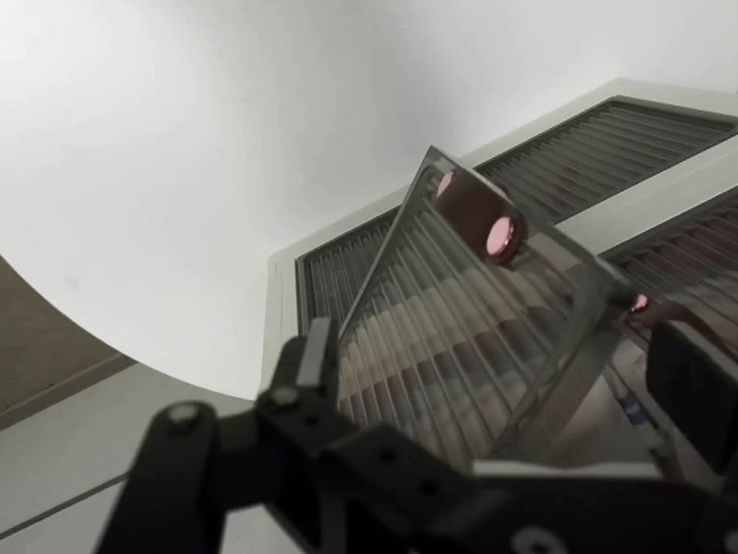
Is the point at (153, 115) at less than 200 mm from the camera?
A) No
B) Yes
A
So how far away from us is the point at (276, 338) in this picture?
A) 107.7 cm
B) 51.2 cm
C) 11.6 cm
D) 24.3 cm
B
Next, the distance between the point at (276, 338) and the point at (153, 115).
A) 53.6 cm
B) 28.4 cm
B
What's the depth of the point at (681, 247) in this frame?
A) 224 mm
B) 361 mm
B
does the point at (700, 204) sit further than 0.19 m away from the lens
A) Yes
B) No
A
